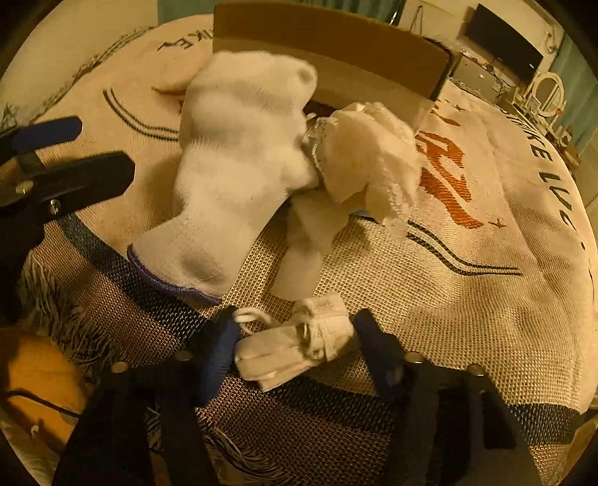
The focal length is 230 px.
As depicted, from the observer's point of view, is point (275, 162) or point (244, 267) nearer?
point (275, 162)

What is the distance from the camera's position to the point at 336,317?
0.326 feet

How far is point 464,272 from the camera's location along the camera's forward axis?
0.440 feet

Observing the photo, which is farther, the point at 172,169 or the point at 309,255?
the point at 172,169

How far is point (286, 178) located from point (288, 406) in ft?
0.352

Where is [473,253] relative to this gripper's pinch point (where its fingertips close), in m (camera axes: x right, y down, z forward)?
(0.139, -0.035, 0.015)

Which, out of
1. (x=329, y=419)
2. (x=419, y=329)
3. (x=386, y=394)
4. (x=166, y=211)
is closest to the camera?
(x=386, y=394)

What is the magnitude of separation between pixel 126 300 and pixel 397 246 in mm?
171

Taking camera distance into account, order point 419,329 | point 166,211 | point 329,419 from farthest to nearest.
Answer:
1. point 166,211
2. point 419,329
3. point 329,419

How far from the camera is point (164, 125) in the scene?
6.97 inches

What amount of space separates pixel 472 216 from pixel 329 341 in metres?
0.178

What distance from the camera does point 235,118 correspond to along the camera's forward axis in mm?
82

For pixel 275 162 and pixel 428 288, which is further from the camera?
pixel 428 288

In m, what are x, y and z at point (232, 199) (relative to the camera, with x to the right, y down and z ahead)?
(-0.025, -0.020, 0.083)

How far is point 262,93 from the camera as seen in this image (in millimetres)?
83

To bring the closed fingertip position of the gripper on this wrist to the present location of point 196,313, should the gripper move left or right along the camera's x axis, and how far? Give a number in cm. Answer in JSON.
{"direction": "left", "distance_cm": 5.5}

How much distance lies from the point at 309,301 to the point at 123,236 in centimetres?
12.7

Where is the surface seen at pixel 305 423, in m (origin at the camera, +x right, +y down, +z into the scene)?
(0.004, 0.083, 0.088)

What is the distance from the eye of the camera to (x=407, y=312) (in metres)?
0.119

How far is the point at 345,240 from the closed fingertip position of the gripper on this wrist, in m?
0.051

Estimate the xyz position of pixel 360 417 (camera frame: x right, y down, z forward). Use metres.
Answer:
(0.031, 0.082, 0.089)

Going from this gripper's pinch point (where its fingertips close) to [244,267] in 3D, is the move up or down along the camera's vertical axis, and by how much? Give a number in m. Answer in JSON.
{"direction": "up", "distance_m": 0.027}

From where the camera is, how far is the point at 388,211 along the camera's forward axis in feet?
0.296

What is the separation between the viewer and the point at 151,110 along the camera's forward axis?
18.3cm

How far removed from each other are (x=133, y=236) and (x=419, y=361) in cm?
16.9

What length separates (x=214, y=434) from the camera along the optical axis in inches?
3.17
